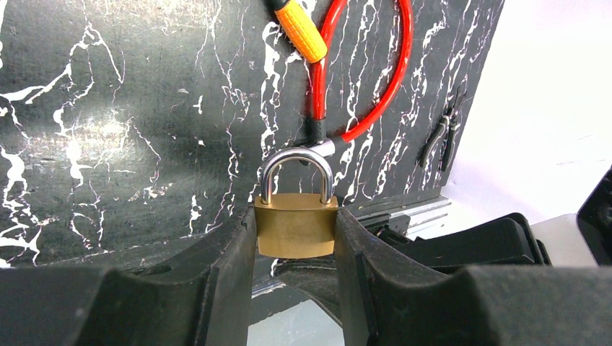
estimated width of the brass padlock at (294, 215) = 3.6 cm
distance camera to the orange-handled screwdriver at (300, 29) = 28.8 cm
